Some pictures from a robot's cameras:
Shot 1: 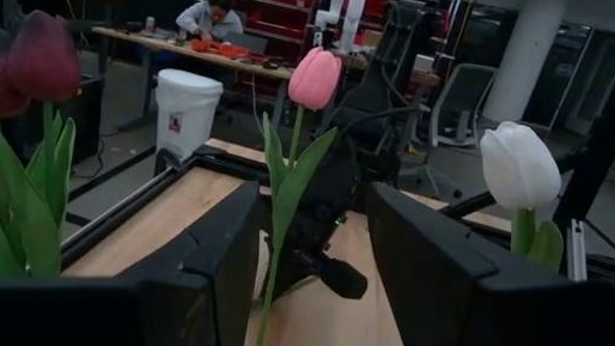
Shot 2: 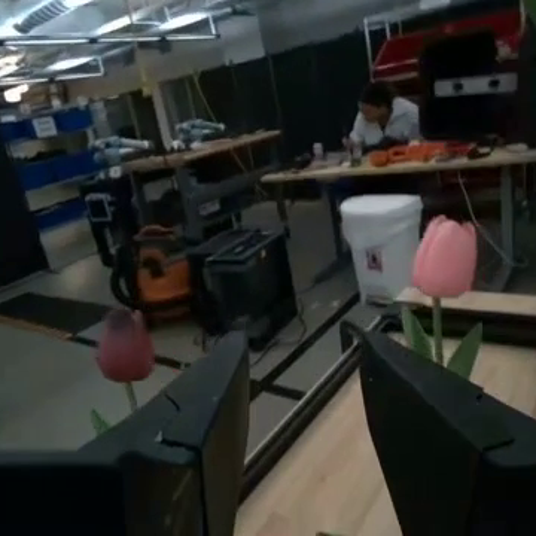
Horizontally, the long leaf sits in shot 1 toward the left.
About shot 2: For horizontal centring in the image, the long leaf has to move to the left.
